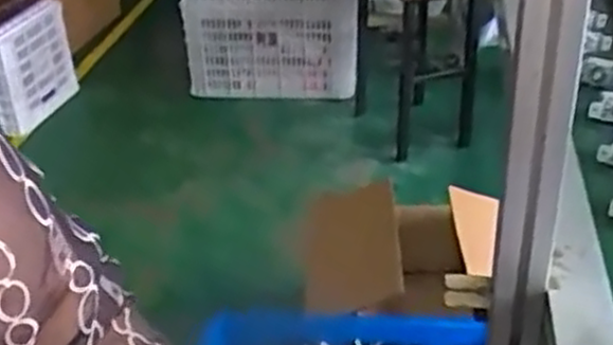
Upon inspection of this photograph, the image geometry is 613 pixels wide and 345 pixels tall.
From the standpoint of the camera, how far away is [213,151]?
7.027ft

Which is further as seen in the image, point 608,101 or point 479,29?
point 479,29

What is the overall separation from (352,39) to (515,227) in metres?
1.944

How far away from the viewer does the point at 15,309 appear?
281mm

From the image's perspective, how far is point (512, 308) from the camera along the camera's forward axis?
25.81 inches

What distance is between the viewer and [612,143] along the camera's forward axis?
821mm

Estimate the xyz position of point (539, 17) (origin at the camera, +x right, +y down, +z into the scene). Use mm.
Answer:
(138, -92, 471)

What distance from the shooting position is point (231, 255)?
1.892 meters

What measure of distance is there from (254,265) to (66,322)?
1.522 meters

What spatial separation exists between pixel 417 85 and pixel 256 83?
531 millimetres

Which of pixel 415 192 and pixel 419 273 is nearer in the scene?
pixel 419 273

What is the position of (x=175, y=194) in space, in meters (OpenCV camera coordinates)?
(-0.343, 0.056, 2.081)

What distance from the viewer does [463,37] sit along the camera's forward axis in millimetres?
2745

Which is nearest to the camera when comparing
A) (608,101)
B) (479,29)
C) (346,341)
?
(608,101)

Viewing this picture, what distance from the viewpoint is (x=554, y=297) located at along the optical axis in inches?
24.98

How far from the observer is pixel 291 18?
255.2 centimetres

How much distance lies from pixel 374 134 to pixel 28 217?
220.7 cm

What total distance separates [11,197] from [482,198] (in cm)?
147.4

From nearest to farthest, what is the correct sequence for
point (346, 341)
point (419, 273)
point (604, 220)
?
point (604, 220) → point (346, 341) → point (419, 273)

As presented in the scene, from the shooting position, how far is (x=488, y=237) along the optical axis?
1675 mm

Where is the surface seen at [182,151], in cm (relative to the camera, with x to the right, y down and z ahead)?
(-33.9, -5.7, 218.2)

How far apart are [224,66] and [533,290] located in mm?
2062
